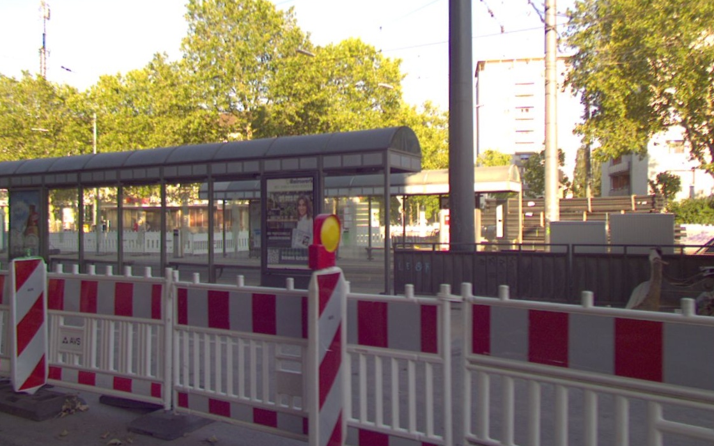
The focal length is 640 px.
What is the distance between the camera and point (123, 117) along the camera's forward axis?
60.2m

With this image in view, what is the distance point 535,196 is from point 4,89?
2206 inches

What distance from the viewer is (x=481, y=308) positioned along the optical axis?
9764 millimetres

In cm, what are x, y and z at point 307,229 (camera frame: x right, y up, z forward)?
(-92, -10, 1174)

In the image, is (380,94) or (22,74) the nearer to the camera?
(380,94)

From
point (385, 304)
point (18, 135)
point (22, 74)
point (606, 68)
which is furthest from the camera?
point (22, 74)

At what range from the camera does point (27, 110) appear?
2312 inches

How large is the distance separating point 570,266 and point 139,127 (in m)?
55.9

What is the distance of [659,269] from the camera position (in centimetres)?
789

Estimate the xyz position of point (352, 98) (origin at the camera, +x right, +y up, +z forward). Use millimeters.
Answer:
(-415, 9631, 50764)

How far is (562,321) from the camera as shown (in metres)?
8.67

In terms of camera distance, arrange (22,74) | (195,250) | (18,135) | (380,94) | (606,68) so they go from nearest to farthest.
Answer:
(195,250) → (606,68) → (380,94) → (18,135) → (22,74)

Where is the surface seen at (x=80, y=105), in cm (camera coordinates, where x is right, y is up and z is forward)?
(-2735, 1135, 6100)

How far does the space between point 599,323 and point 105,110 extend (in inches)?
2468

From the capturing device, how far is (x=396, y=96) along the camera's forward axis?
55.6 metres

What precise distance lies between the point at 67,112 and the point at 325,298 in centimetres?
5884

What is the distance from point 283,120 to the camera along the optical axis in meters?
43.1

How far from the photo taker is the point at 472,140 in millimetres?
10713

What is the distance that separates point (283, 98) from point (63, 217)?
92.4 feet

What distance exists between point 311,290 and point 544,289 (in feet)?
13.4

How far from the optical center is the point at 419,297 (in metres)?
10.8

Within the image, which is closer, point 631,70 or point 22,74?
point 631,70

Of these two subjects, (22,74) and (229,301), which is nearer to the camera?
(229,301)
